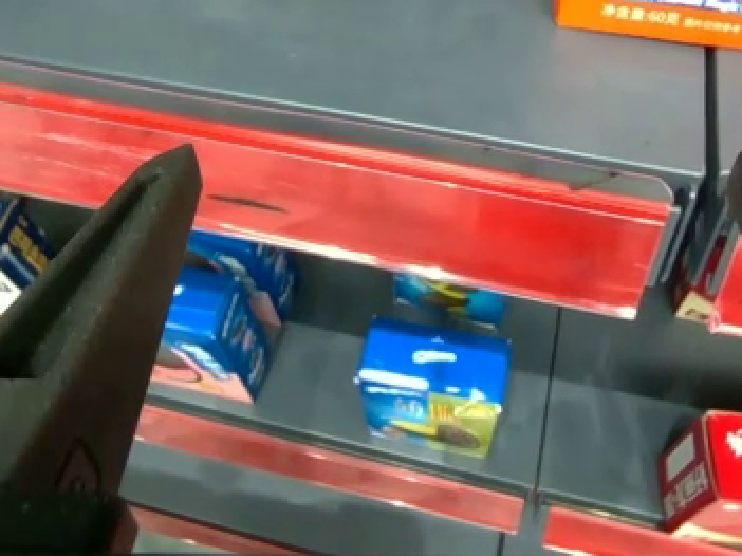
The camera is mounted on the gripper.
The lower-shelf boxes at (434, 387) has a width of 0.11 metres.
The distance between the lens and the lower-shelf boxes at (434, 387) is 0.49 metres.
